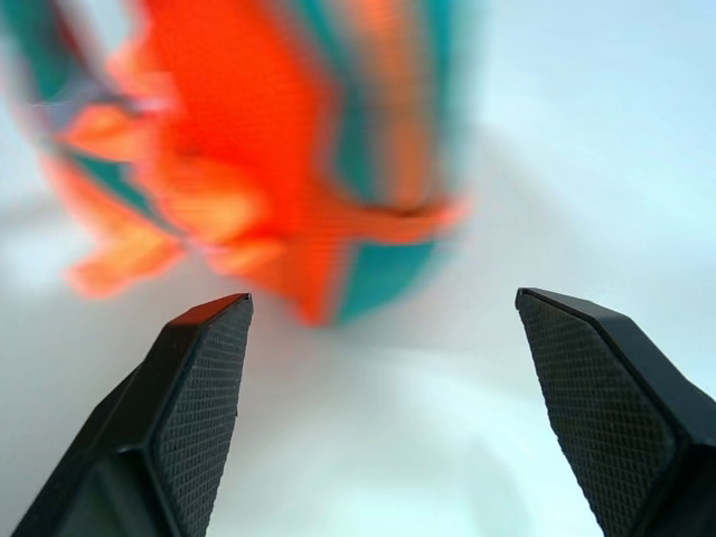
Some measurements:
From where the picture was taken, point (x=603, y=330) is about 73 millimeters away.
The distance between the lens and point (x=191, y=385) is 67 millimeters.
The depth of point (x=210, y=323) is 76 millimeters.
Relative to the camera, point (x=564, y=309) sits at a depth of 86 millimeters.
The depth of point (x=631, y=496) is 64 millimeters.
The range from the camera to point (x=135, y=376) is 66 millimeters.
